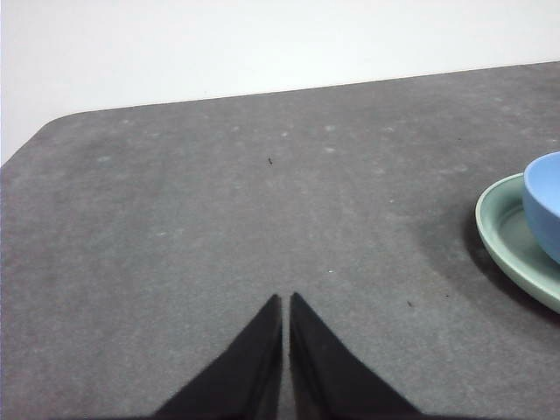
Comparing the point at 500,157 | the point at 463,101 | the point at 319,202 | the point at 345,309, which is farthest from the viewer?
the point at 463,101

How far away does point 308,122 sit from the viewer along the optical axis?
57.1 centimetres

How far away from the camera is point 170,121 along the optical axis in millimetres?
611

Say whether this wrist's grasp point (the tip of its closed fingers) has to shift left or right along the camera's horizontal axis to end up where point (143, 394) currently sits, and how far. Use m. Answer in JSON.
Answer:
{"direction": "left", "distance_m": 0.083}

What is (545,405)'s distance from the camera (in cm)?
20.9

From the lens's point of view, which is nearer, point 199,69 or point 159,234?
point 159,234

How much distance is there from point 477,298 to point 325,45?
1.722 ft

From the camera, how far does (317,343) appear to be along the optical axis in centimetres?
9.0

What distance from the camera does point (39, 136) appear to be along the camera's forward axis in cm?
59.3

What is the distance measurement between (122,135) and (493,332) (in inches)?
20.54

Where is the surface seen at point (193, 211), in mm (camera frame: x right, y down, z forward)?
(-91, 1, 392)

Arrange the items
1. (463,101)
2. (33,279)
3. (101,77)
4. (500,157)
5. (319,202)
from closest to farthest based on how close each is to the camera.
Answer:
1. (33,279)
2. (319,202)
3. (500,157)
4. (463,101)
5. (101,77)

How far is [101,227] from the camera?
0.377 m

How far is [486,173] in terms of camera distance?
1.367 feet

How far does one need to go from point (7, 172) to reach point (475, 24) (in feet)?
2.455

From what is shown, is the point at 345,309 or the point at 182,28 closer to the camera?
the point at 345,309

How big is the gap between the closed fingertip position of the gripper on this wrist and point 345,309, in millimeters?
160

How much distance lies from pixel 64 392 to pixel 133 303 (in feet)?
0.237

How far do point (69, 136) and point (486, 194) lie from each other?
55.5 centimetres

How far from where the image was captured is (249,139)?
532 mm

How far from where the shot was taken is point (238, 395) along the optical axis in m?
0.072

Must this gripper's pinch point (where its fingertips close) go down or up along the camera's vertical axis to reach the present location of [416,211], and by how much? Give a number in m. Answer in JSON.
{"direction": "up", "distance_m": 0.029}

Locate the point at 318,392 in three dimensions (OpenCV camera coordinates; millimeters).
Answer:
(6, 33, 73)

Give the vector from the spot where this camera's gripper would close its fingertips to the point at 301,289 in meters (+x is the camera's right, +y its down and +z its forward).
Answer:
(0.010, 0.028, 0.169)

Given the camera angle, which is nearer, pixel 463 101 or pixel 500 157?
pixel 500 157

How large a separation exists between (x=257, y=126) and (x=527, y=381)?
1.465 feet

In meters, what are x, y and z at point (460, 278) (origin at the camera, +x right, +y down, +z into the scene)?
(0.127, 0.050, 0.291)
